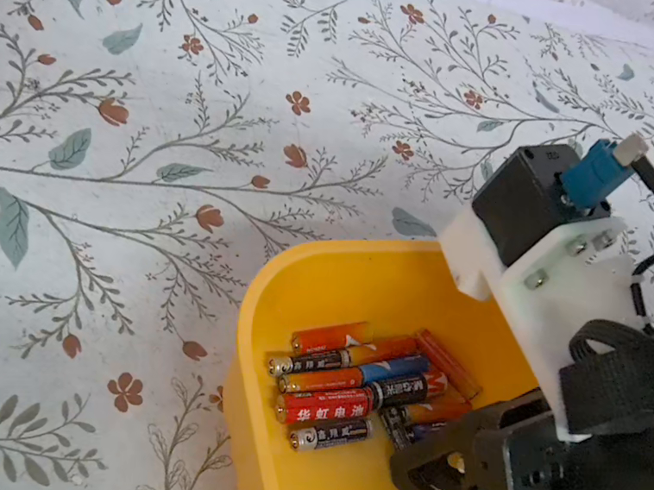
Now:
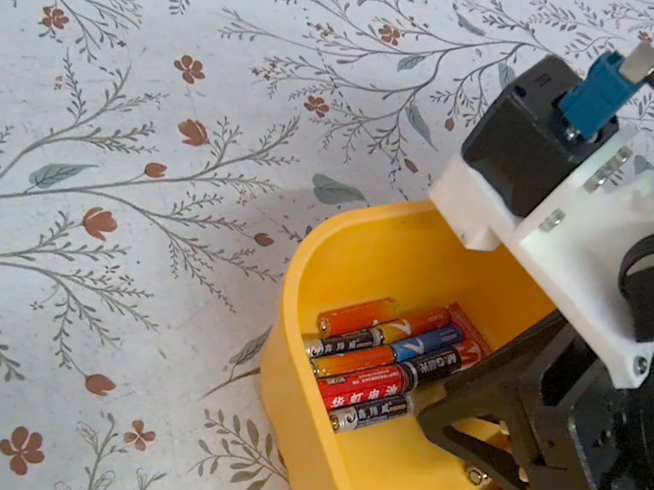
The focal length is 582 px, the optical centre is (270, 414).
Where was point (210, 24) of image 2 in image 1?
[320, 68]
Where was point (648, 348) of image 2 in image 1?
moved
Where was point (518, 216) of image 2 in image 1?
moved
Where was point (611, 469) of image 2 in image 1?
moved
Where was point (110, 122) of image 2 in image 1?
[227, 137]
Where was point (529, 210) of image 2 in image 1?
moved
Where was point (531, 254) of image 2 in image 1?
moved
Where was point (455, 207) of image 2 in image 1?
moved
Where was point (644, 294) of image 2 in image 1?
moved
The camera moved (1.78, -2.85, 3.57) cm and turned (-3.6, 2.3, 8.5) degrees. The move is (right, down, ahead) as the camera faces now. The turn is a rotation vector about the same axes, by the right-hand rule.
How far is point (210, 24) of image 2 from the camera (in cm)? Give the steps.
In image 1: (320, 68)
Lens distortion: small, but non-square pixels can throw off triangulation
Depth by eye ≈ 32.1 cm
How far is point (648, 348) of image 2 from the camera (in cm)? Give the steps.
In image 1: it moved, so can't triangulate
Depth by eye ≈ 18.3 cm
